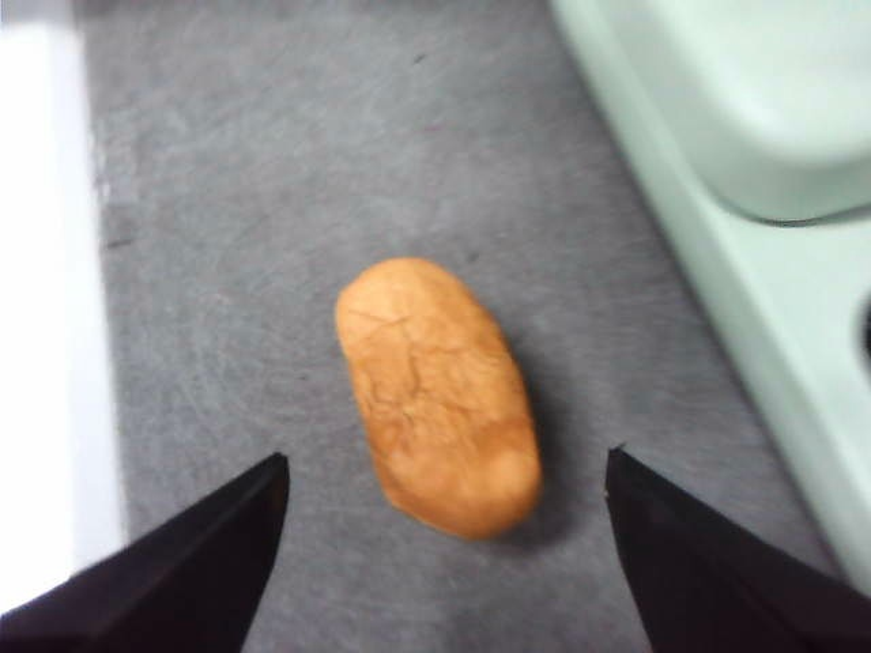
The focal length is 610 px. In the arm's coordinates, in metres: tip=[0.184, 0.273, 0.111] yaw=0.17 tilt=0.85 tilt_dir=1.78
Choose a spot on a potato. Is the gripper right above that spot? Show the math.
Potato: pixel (436, 395)
Going straight down, the gripper lands at: (455, 518)
Error right in the picture ≈ -0.006 m
Error up in the picture ≈ 0.032 m
Picture right, in the arm's axes = (cos(yaw), sin(yaw)) = (cos(0.17), sin(0.17)) = (0.986, 0.169)
Picture up, in the arm's axes = (-sin(yaw), cos(yaw)) = (-0.169, 0.986)
Move = error right × picture right + error up × picture up = -0.006 × (0.986, 0.169) + 0.032 × (-0.169, 0.986) = (-0.011, 0.031) m
Target = tip + move = (0.184, 0.273) + (-0.011, 0.031) = (0.173, 0.304) m
Distance to move = √((-0.011)² + 0.031²) = 0.033 m
Lined up (within 0.02 m)? 0.033 ≥ 0.02, so no
